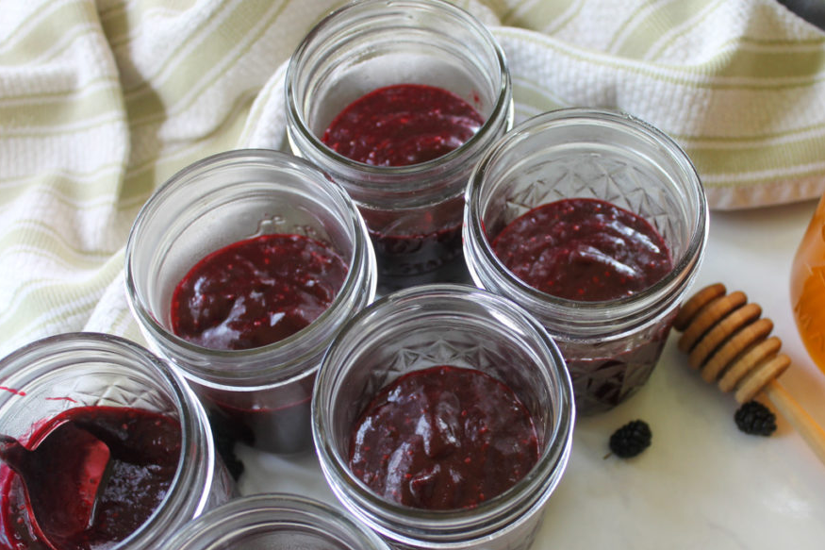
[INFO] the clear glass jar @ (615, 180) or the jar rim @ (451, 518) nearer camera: The jar rim.
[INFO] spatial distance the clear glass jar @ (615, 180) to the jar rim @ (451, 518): 13.4 cm.
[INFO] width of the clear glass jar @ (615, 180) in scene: 7.2 cm.
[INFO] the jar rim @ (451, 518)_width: 6.9 cm.
